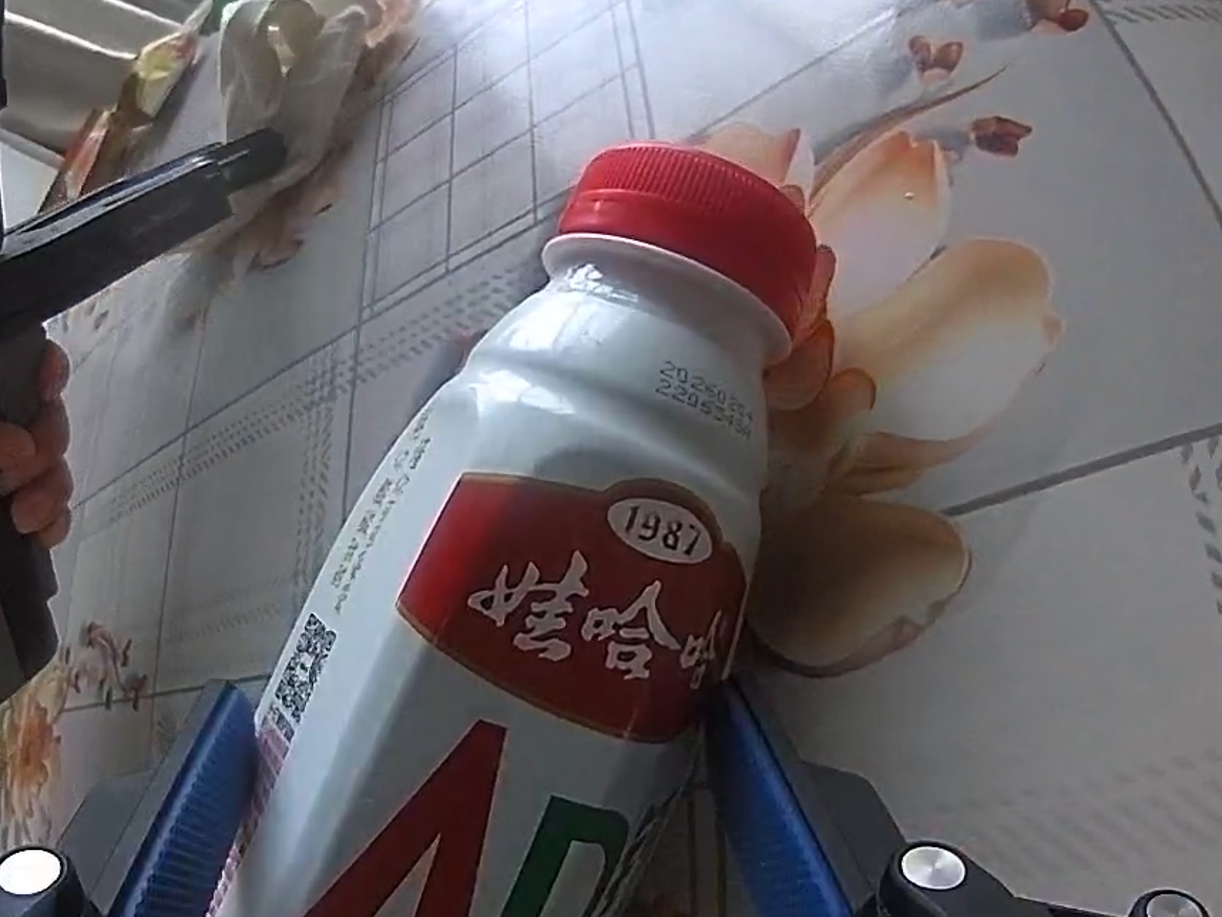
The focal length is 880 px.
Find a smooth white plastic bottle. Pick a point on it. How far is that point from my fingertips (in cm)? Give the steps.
Where the fingertips would meet: pixel (499, 728), depth: about 12.9 cm
Smooth white plastic bottle: pixel (510, 731), depth: about 9.2 cm
Ahead = object depth - fingertip depth = 9.2 - 12.9 = -3.7 cm
Right of the fingertips: about 0.1 cm
Down from the fingertips: about -1.0 cm
Total distance = sqrt(ahead^2 + right^2 + down^2) = sqrt((-3.7)^2 + 0.1^2 + (-1.0)^2) = 3.8 cm
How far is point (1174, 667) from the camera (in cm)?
7.9
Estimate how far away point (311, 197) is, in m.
0.273
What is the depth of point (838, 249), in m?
0.130
